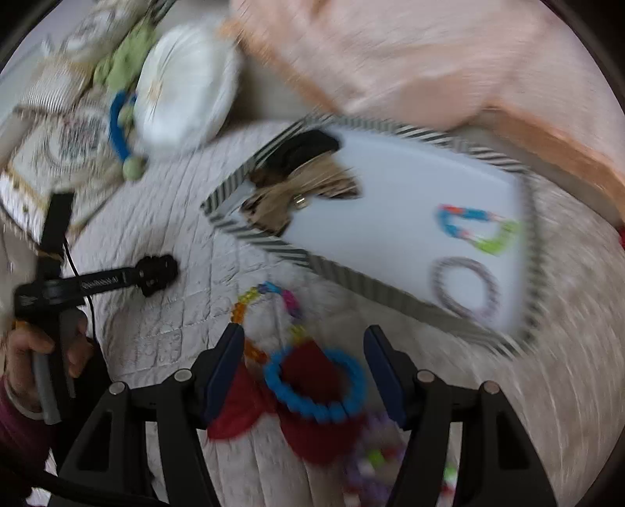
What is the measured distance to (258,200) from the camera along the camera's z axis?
0.715ft

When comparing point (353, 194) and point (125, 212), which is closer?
point (353, 194)

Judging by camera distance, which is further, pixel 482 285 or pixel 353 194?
pixel 353 194

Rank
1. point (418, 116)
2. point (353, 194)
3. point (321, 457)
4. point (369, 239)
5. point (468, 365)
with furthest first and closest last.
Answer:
point (418, 116), point (353, 194), point (369, 239), point (468, 365), point (321, 457)

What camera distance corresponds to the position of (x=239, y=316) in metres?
0.198

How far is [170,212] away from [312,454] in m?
0.365

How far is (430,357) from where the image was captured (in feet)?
0.475

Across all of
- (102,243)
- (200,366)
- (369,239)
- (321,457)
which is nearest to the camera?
(200,366)

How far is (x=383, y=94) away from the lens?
10.73 inches

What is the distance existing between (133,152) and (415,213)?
720 mm

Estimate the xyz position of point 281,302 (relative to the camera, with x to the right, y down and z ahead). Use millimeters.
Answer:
(-17, 30, 199)

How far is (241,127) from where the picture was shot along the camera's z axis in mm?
472

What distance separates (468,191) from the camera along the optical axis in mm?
211

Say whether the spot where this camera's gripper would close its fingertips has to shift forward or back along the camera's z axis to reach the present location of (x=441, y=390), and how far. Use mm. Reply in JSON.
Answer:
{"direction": "back", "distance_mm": 66}

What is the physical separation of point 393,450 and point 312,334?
0.106m

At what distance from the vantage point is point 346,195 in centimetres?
24.4

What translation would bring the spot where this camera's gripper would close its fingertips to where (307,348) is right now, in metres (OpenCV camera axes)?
(0.002, 0.014, 0.013)

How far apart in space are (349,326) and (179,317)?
0.162 meters

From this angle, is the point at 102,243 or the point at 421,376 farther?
the point at 102,243

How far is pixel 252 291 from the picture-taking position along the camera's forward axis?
20.6cm

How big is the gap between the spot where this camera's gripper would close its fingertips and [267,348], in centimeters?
6.3

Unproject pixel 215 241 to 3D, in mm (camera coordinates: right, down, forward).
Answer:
(-100, -29, 262)

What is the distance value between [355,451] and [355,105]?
429 mm

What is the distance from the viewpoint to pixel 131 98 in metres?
0.448

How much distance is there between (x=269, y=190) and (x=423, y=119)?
253mm

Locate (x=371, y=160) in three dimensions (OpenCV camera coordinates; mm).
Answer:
(87, -133, 271)

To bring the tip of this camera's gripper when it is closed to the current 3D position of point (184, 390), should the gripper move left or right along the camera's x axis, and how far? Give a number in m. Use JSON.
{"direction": "left", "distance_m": 0.041}
